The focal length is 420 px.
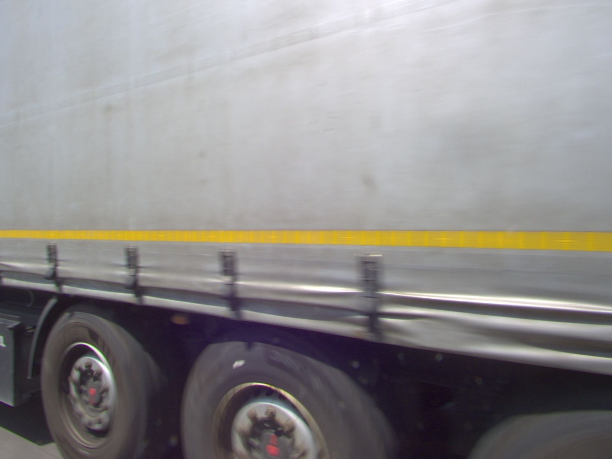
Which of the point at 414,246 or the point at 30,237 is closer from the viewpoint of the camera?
the point at 414,246

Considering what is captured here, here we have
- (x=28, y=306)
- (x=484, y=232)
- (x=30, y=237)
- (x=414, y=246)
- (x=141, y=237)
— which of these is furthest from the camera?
(x=28, y=306)

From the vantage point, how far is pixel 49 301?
3.64 m

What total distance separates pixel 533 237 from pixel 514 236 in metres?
0.06

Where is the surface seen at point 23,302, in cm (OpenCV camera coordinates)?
(-255, 63, 364)

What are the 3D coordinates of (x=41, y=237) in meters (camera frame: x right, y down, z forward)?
(-1.64, 0.05, 2.51)

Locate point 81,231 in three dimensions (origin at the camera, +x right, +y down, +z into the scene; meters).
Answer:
(-1.22, 0.01, 2.21)

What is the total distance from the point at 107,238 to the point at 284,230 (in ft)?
3.60

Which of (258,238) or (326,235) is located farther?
(258,238)

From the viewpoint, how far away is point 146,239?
2.00 metres

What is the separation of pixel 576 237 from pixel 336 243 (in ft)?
2.29

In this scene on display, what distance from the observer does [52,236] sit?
2.38 metres

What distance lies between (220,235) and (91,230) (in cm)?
86

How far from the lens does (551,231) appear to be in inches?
50.7

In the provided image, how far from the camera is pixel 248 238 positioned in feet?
5.61

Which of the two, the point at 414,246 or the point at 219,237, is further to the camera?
the point at 219,237

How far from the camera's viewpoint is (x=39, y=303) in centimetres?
362

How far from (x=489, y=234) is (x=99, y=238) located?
1852 millimetres

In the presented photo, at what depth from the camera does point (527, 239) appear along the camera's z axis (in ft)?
4.37

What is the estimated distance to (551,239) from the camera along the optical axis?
1.31 m

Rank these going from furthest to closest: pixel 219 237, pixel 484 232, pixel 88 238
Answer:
pixel 88 238, pixel 219 237, pixel 484 232

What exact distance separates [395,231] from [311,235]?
13.9 inches

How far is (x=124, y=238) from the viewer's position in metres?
2.09
